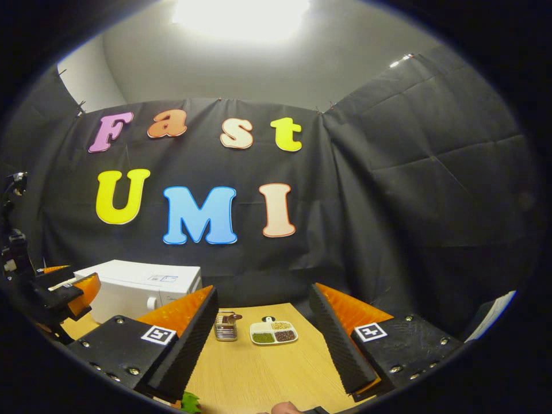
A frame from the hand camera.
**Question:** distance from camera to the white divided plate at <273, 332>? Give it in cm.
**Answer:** 47.6

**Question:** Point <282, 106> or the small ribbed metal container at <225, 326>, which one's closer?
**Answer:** small ribbed metal container at <225, 326>

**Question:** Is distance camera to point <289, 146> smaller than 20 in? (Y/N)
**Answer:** N

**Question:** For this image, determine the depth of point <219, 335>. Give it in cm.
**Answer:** 42.1

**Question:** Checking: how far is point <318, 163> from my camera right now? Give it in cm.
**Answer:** 103.1

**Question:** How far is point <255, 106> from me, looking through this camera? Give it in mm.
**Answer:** 1033

